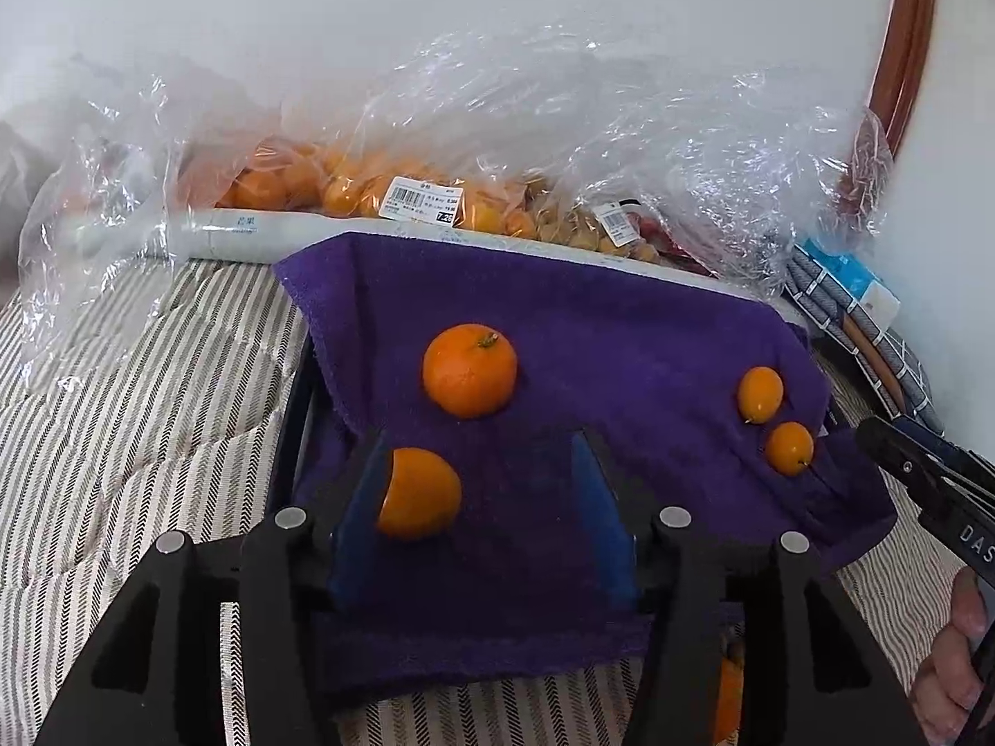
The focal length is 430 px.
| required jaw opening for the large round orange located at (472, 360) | 0.041 meters |
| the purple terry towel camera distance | 0.247 meters |
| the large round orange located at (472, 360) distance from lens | 0.176 meters |
